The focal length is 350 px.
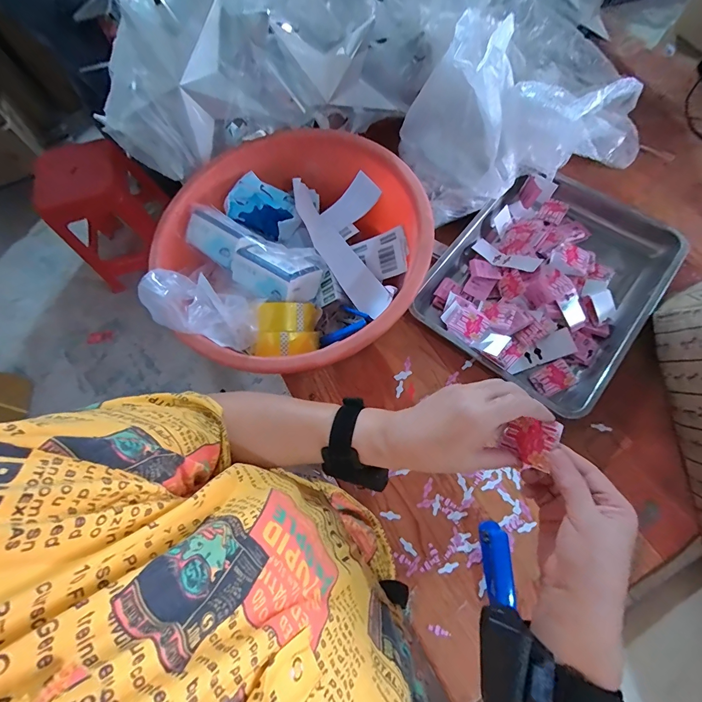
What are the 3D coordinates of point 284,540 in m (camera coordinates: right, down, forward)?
(-0.046, 0.130, 0.242)

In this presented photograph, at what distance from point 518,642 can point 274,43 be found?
0.81 meters

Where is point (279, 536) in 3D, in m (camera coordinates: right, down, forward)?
(-0.049, 0.127, 0.241)

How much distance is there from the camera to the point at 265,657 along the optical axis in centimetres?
18.9

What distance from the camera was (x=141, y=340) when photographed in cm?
148.0

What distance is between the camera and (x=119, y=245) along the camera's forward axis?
1662mm

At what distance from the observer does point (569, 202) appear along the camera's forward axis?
739 millimetres

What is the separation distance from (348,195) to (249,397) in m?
0.46

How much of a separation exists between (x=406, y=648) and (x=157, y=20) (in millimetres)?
936

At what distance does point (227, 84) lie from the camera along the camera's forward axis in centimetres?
60.2

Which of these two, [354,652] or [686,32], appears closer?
[354,652]

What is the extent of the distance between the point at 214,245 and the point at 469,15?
0.53m

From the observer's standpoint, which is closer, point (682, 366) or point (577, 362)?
point (682, 366)

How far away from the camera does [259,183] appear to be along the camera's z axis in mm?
635

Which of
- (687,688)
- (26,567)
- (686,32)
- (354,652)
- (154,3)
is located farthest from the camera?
(686,32)

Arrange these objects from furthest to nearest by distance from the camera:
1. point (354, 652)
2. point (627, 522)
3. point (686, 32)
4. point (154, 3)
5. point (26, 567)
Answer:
point (686, 32) > point (154, 3) > point (627, 522) > point (354, 652) > point (26, 567)

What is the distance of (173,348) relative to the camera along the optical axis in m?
1.44

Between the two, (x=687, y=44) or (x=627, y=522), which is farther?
(x=687, y=44)

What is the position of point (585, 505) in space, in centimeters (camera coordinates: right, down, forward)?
(18.3, 12.0, 27.7)

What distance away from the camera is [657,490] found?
0.54 m

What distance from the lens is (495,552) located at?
49.8cm

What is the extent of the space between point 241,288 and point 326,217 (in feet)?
0.71

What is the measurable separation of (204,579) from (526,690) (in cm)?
23.9
